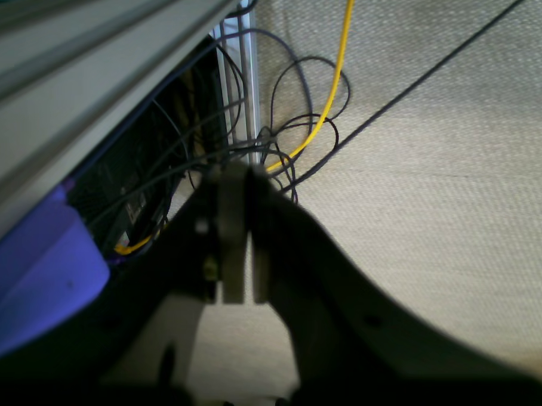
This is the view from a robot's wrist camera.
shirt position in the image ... not found
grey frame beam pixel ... 11,91
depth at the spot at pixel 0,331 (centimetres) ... 10
